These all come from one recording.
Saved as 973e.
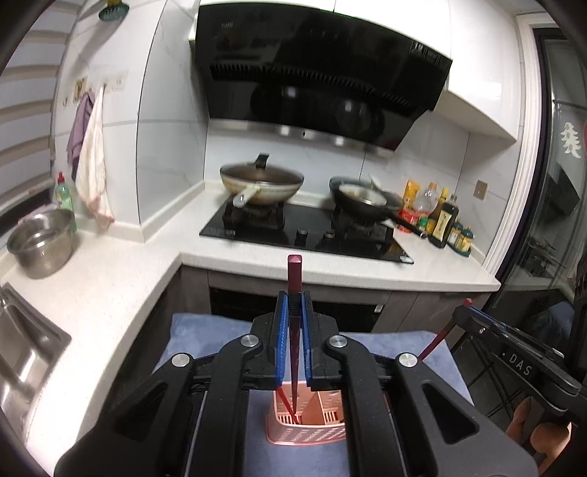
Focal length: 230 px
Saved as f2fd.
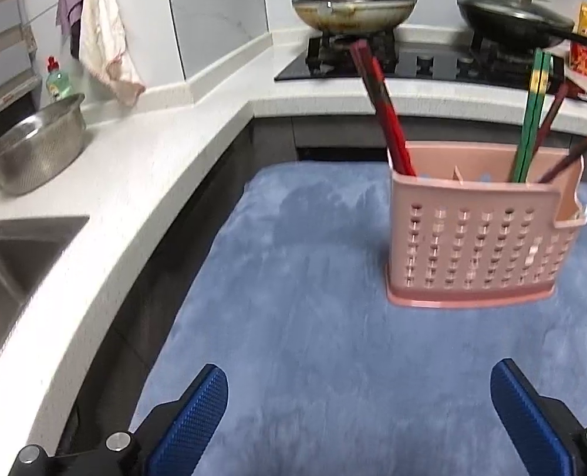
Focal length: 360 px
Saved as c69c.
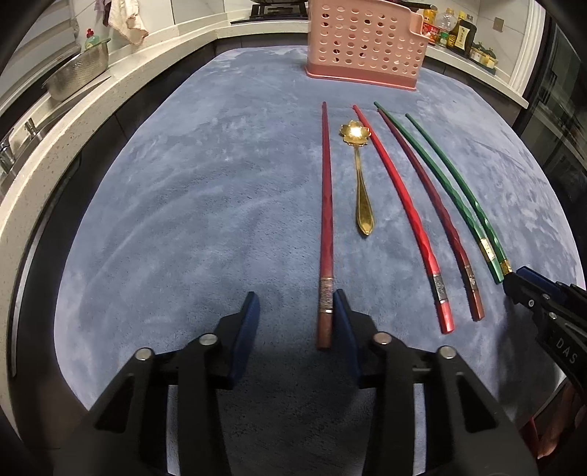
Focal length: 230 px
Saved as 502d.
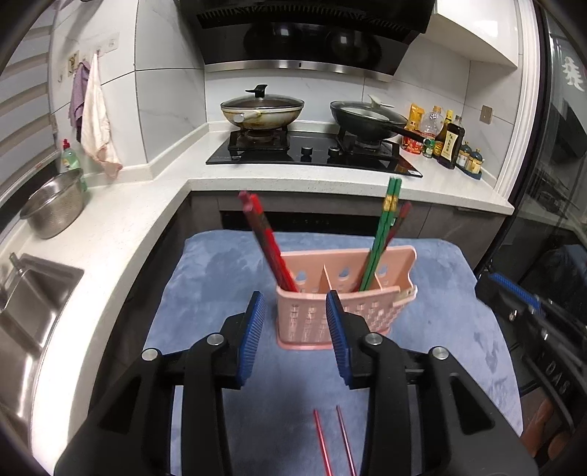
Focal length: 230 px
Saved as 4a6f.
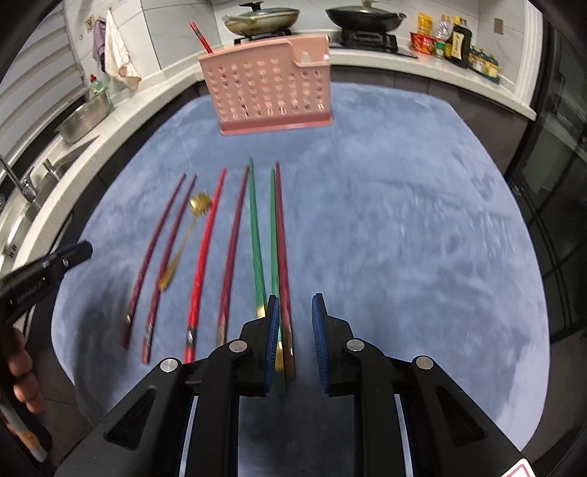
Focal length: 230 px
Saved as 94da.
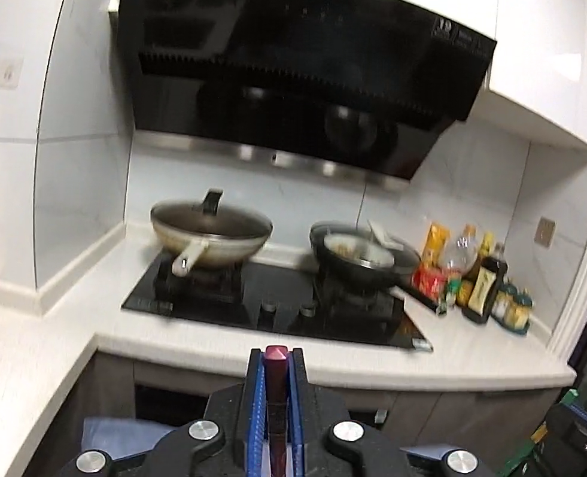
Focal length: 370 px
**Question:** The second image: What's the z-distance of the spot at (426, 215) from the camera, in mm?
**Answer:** 266 millimeters.

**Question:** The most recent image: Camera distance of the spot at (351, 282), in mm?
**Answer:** It's 946 millimeters away.

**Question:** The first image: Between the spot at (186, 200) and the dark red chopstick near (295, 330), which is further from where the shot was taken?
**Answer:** The spot at (186, 200) is the more distant one.

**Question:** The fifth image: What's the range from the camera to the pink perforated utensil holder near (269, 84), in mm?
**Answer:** 260 millimeters or so.

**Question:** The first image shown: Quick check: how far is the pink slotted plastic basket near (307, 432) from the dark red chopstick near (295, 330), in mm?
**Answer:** Close to 208 millimeters.

